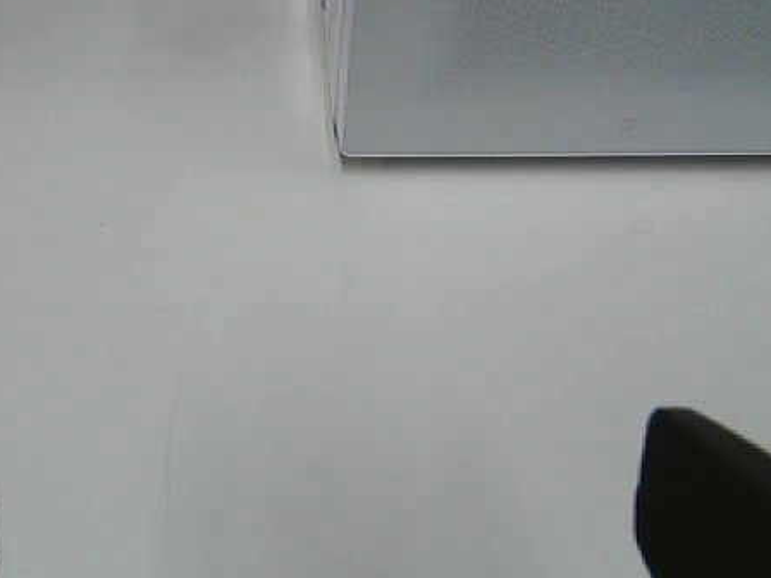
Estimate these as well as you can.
How far must the arm move sideways so the gripper is aligned with the microwave at (596, 43) (inches)? The arm's lateral step to align the jaws with the microwave at (596, 43) is 6.3 inches right.
how far in front of the tool tip is the microwave at (596, 43), along the approach
Answer in inches. The along-axis distance from the fingertips to the microwave at (596, 43) works out to 15.4 inches.
